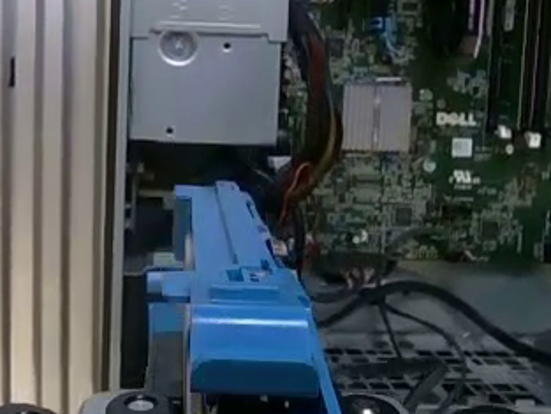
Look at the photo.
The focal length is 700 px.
point column 460, row 51 vs point column 543, row 277 farther ... Point column 543, row 277.
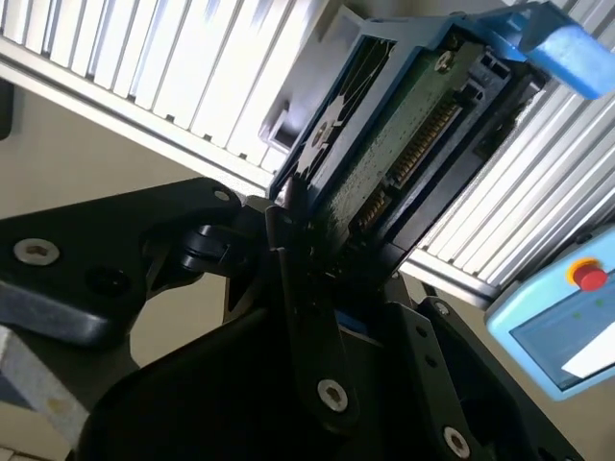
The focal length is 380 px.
point column 55, row 362 vs point column 71, row 127 farther ... Point column 71, row 127.
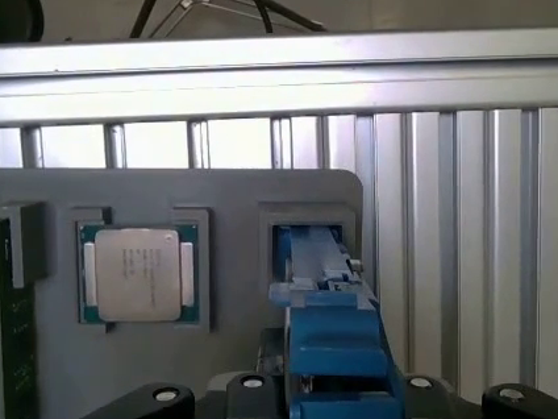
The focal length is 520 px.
point column 357, row 46 vs point column 46, row 36 farther ... Point column 46, row 36.
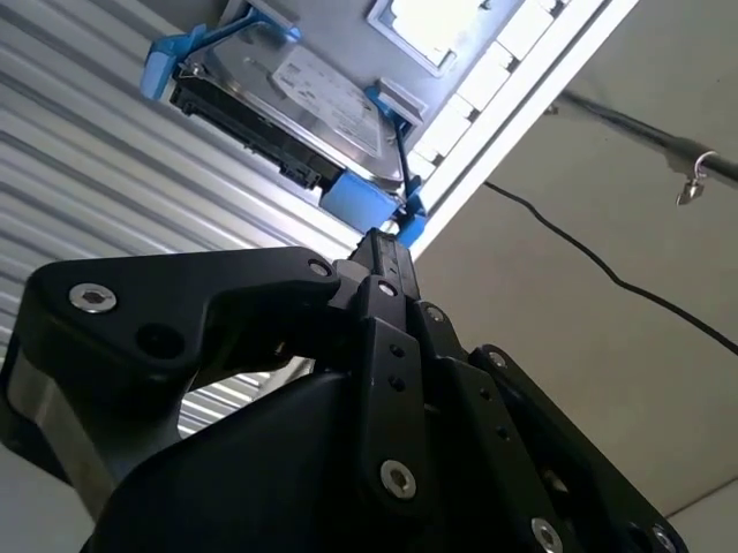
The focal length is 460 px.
point column 413, row 104 vs point column 579, row 391 farther ... Point column 579, row 391.
